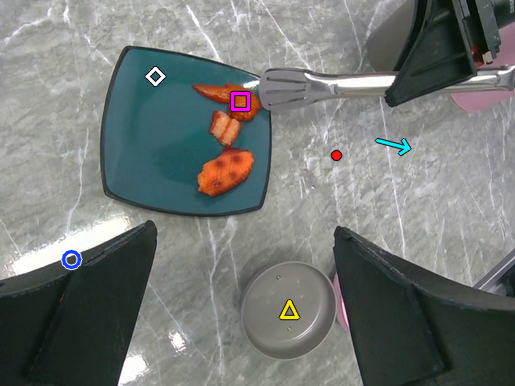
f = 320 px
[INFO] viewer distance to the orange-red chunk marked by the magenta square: 37.3 centimeters
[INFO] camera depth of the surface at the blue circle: 9.9 centimeters
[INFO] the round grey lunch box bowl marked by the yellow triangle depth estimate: 36.9 centimeters
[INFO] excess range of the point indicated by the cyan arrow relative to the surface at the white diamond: 14.2 centimeters
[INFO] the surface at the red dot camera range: 44.2 centimeters
